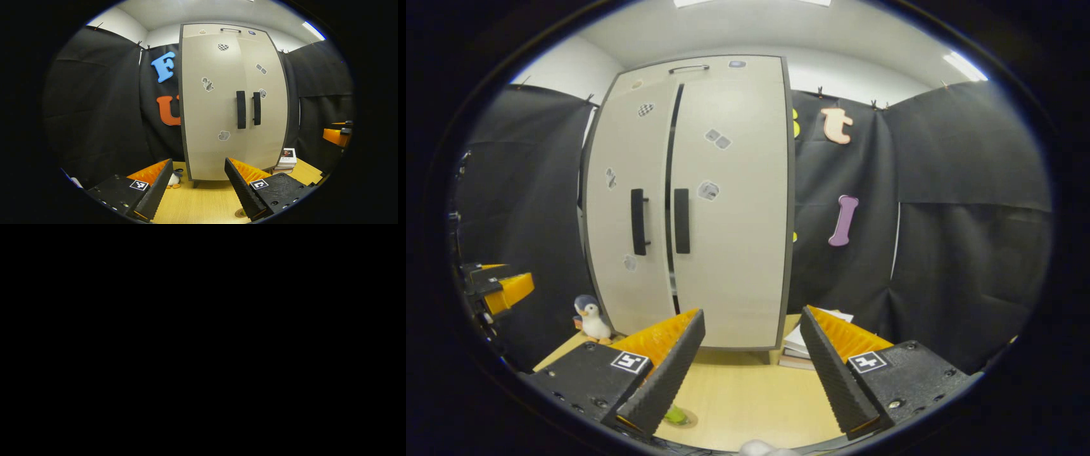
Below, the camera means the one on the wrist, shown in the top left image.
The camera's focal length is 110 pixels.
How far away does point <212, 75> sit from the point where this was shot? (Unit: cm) Approximately 37.2 centimeters
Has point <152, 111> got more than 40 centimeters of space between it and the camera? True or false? True
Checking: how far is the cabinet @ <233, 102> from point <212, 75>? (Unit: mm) Approximately 141 millimeters
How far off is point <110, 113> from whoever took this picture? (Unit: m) Approximately 0.566 meters
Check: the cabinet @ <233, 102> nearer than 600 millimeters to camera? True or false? True
